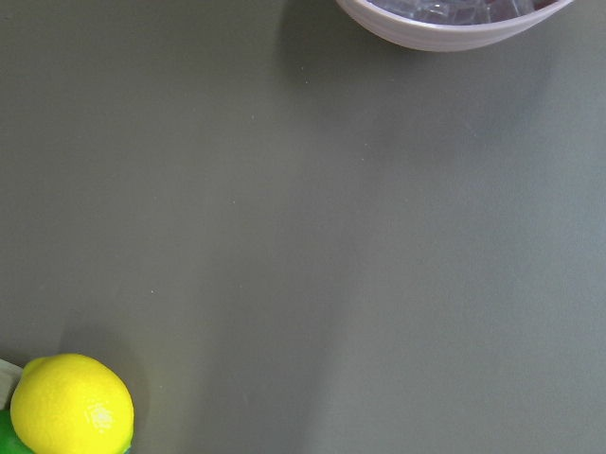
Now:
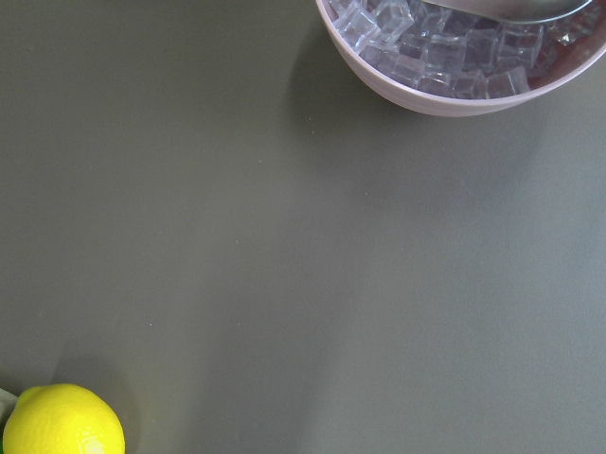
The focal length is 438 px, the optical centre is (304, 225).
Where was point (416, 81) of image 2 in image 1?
[411, 14]
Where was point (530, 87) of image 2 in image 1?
[535, 8]
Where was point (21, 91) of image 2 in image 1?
[3, 60]
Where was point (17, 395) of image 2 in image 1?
[22, 367]
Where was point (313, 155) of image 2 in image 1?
[308, 106]
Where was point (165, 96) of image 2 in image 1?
[150, 55]
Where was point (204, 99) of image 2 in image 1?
[191, 55]
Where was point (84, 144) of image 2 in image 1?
[71, 110]
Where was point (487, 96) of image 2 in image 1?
[489, 20]
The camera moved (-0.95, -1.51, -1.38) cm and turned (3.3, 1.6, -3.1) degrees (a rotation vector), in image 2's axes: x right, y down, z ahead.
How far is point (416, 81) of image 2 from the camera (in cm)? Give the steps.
Same point in image 1: (411, 14)
Lens distortion: small
Without the rotation = (411, 14) rotated by (-3.3, -1.6, 3.1) degrees = (406, 51)
Disparity in y = 51 - 81 = -30 px
Pixels from centre = 51 - 225 = -174 px
Depth = (focal length × move down - pixels from centre × move ahead) / disparity = (438 × (-1.51) - (-174) × (-1.38)) / (-30) = (-661.38 - 240.12) / (-30) = -901.5 / (-30) = 30.1 cm
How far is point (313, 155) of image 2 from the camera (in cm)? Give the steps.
Same point in image 1: (308, 106)
Lens distortion: small
Without the rotation = (308, 106) rotated by (-3.3, -1.6, 3.1) degrees = (301, 133)
Disparity in y = 133 - 155 = -22 px
Pixels from centre = 133 - 225 = -92 px
Depth = (focal length × move down - pixels from centre × move ahead) / disparity = (438 × (-1.51) - (-92) × (-1.38)) / (-22) = (-661.38 - 126.96) / (-22) = -788.34 / (-22) = 35.8 cm
